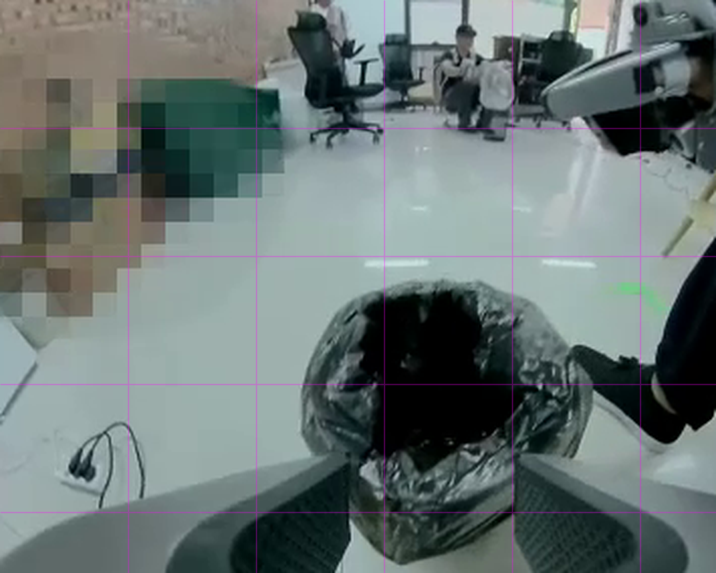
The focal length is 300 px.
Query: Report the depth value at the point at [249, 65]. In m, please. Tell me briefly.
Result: Depth: 2.86 m.
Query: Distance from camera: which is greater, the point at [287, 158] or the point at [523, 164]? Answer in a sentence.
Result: The point at [287, 158] is deeper.
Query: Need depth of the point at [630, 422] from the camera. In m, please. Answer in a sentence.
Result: I'd estimate 0.39 m.
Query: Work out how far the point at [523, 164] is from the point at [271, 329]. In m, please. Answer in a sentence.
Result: It's about 1.88 m.
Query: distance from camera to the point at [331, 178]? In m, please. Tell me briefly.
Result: Looks like 1.82 m.
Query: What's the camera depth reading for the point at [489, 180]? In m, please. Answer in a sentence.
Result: It's about 1.55 m away.
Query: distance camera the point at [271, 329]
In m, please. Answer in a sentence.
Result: I'd say 0.82 m.
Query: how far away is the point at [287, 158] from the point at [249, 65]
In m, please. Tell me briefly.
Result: Around 1.45 m, point to point.
